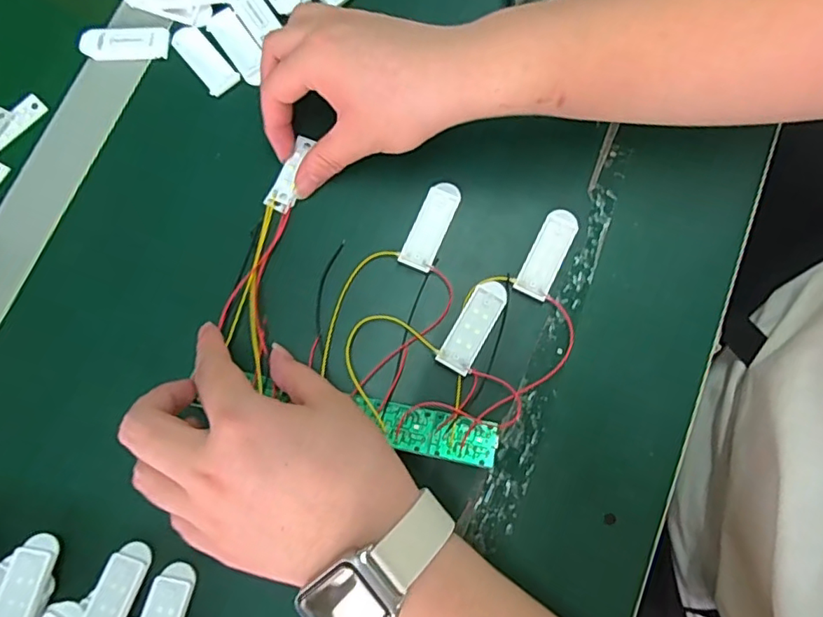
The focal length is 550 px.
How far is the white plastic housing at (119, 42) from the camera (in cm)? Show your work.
Endpoints: (78, 44), (169, 44)
Physical size: about 6.1 cm
Size in pixels = 169 - 78 = 91 px
Distance from the camera = focal length * physical size / size in pixels = 550 * 6.1 / 91 = 36.9 cm
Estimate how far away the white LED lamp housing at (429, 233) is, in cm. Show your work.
Endpoints: (450, 183), (411, 268)
Physical size: about 5.7 cm
Size in pixels = sqrt((450 - 411)^2 + (268 - 183)^2) = 94 px
Distance from the camera = focal length * physical size / size in pixels = 550 * 5.7 / 94 = 33.4 cm
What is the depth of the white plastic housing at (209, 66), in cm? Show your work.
Endpoints: (179, 28), (229, 90)
Physical size: about 5.3 cm
Size in pixels = sqrt((229 - 179)^2 + (90 - 28)^2) = 80 px
Distance from the camera = focal length * physical size / size in pixels = 550 * 5.3 / 80 = 36.4 cm
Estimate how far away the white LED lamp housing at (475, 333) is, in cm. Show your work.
Endpoints: (498, 281), (449, 369)
Physical size: about 5.9 cm
Size in pixels = sqrt((498 - 449)^2 + (369 - 281)^2) = 101 px
Distance from the camera = focal length * physical size / size in pixels = 550 * 5.9 / 101 = 32.1 cm
